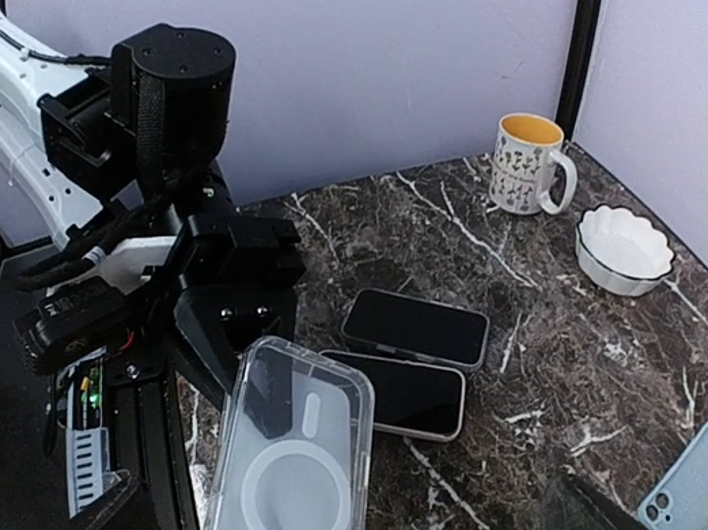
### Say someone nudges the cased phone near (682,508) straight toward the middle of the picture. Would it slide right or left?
left

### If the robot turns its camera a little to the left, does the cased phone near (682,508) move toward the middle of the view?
no

